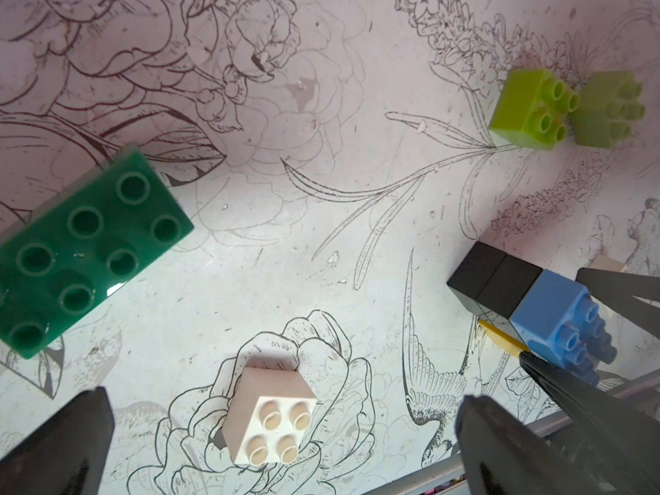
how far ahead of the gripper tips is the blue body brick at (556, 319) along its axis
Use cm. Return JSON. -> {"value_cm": 7.2}
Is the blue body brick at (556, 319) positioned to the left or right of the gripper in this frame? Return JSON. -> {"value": "right"}
